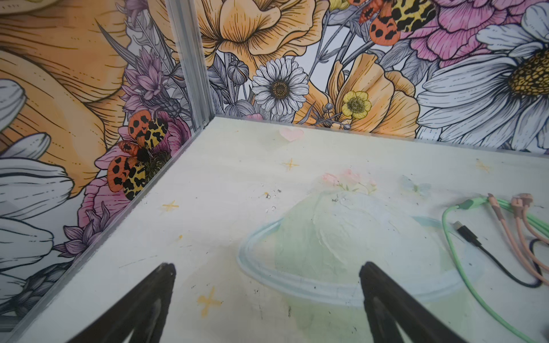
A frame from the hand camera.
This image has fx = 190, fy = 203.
range to pixel (x=116, y=115) = 29.1cm
pixel (x=106, y=251) vs pixel (x=217, y=37) closest = pixel (x=106, y=251)
farther-by pixel (x=162, y=62) vs pixel (x=122, y=329) = 30.1cm
depth margin pixel (x=489, y=73) over pixel (x=433, y=282) = 13.0cm
pixel (x=106, y=251)–pixel (x=116, y=115) distance = 18.1cm
